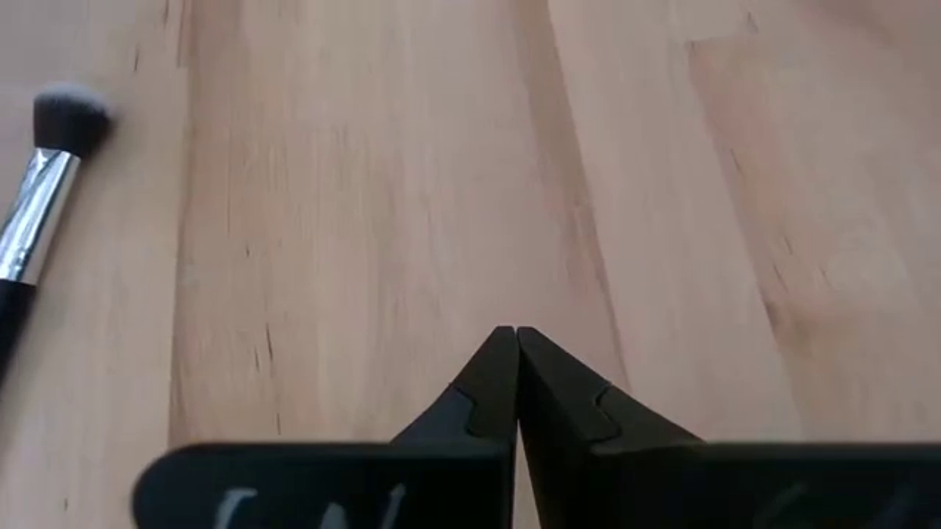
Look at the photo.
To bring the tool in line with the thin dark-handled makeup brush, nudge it left.
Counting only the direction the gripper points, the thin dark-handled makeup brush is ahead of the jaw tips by 0.076m.
